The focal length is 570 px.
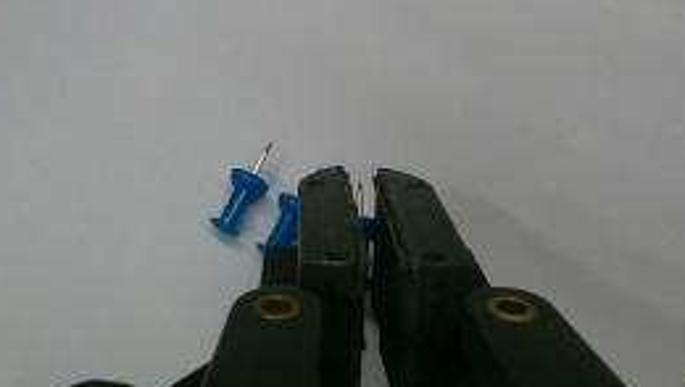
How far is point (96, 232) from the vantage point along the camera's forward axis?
0.124 meters

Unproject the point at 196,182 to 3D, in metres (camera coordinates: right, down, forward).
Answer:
(-0.033, -0.002, 0.129)

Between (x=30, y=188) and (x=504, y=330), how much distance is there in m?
0.113

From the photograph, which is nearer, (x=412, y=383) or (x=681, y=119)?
(x=412, y=383)

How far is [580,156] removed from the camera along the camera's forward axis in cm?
12.8

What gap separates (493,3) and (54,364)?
13.4 centimetres

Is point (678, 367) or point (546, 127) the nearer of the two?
point (678, 367)

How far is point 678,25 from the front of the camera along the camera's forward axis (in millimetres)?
145

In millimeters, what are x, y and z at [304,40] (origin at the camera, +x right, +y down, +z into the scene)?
(-10, -40, 148)

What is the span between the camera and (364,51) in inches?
5.71

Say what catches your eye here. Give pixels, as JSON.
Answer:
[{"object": "blue pin", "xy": [364, 227]}]

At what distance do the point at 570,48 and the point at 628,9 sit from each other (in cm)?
2.1

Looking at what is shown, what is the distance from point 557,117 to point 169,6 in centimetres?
10.6

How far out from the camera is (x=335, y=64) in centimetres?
14.4

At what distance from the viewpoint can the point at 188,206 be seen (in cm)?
12.6

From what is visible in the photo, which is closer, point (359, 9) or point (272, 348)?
point (272, 348)

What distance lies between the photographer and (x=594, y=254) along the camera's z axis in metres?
0.118

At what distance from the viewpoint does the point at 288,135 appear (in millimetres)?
134
